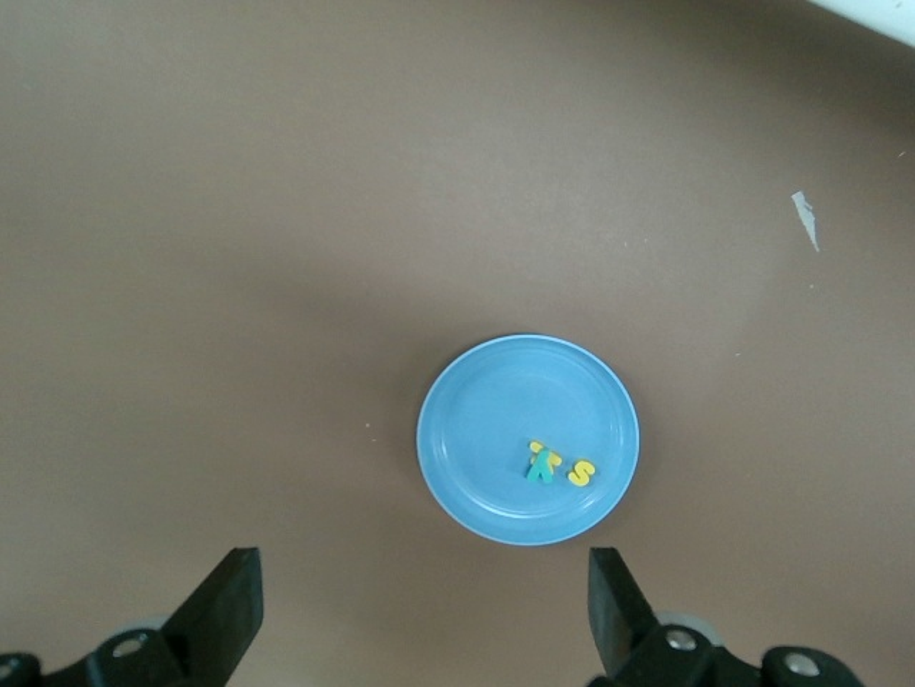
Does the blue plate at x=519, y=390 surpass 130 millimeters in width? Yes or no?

yes

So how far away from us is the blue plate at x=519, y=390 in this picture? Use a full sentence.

The distance from the camera to the blue plate at x=519, y=390 is 50.9 centimeters.

